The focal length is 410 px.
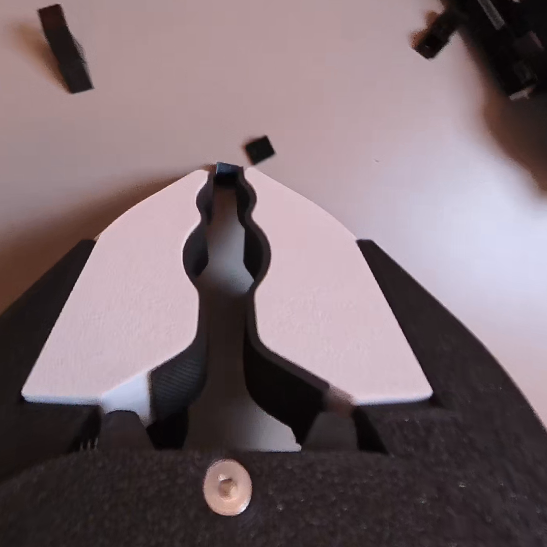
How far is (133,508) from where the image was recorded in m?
0.052

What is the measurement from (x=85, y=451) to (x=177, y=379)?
1.7 centimetres

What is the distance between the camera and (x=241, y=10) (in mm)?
136

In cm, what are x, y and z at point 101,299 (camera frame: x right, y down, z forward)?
(-3.4, 0.4, 7.9)

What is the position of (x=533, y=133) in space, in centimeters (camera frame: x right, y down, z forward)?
(9.5, -5.4, 15.7)

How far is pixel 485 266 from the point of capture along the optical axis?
0.161 meters

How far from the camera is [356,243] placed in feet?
0.320

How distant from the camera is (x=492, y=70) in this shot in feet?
0.500

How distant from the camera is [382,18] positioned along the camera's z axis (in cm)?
14.4

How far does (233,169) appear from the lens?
14.1 cm

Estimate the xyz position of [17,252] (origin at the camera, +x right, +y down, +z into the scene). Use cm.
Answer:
(-9.1, -0.8, 13.6)

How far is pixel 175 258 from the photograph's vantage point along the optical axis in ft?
0.290

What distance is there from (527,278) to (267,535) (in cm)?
14.8

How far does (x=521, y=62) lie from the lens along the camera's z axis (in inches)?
5.68

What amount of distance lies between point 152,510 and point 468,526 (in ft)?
0.118

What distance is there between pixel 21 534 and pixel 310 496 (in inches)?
1.30
